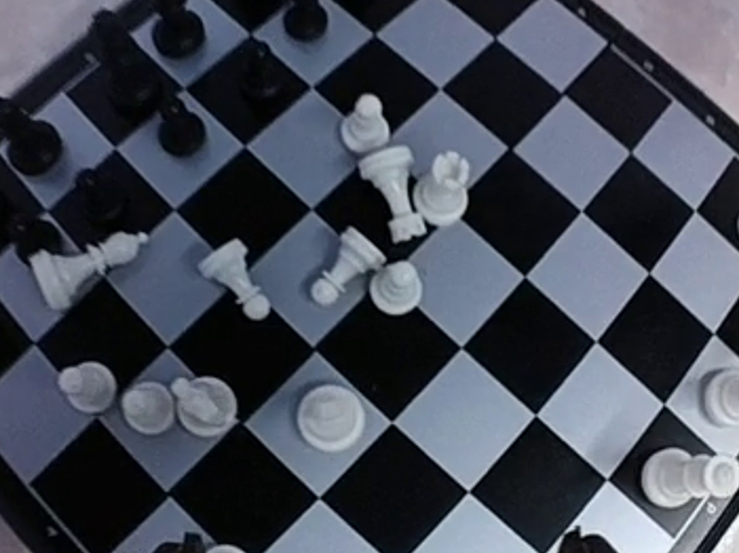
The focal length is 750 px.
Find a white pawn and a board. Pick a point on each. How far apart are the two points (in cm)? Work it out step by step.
White pawn: at (357, 256), depth ≈ 22.2 cm
Board: at (596, 283), depth ≈ 23.8 cm
Difference across the image ≈ 7.9 cm
Depth difference = 23.8 − 22.2 = 1.6 cm
Straight-line distance = √(difference across the image² + depth difference²) = √(7.9² + 1.6²) = 8.1 cm
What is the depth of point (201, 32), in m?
0.256
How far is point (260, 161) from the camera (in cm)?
24.4
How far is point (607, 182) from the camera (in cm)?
25.1
